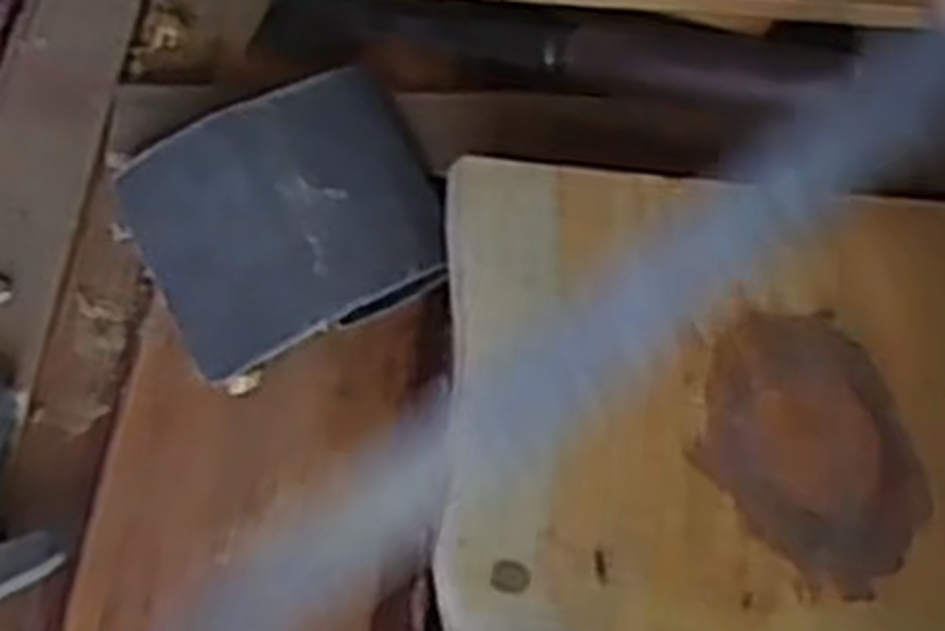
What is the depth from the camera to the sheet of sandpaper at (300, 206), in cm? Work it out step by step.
Opposite edges: (150, 278), (424, 155)
Physical size across the view ≈ 12.0 cm
Size in pixels = sqrt((424 - 150)^2 + (278 - 155)^2) = 300 px
Focal length ≈ 1460 px
Distance = focal length * physical size / size in pixels = 1460 * 12.0 / 300 = 58.4 cm
